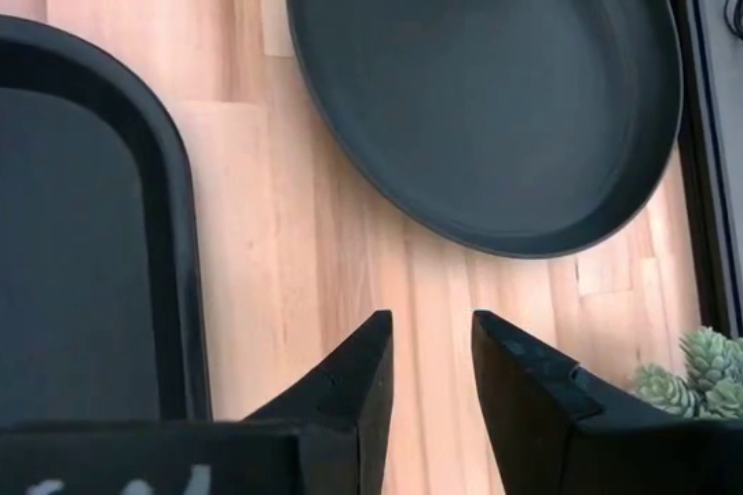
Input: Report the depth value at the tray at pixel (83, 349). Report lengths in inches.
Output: I'd estimate 7 in.
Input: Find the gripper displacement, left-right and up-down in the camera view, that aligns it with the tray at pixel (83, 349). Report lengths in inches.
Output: Roughly 6 in to the left and 2 in down.
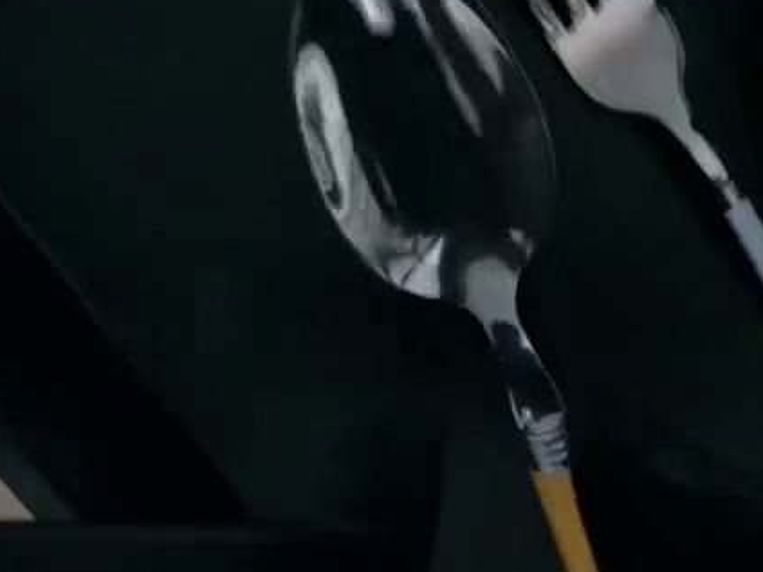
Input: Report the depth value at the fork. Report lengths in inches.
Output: I'd estimate 4 in.
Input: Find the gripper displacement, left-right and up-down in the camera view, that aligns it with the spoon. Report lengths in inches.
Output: Roughly 1 in to the left and 2 in up.
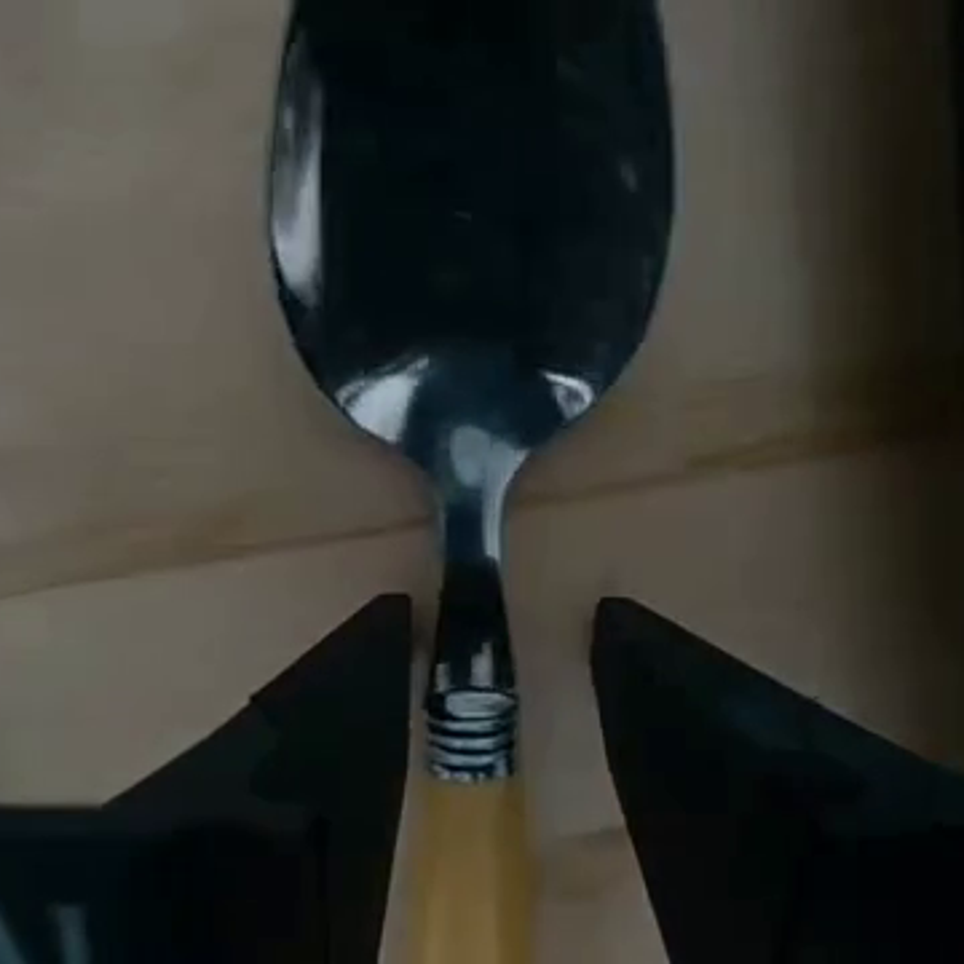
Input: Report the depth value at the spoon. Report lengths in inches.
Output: I'd estimate 4 in.
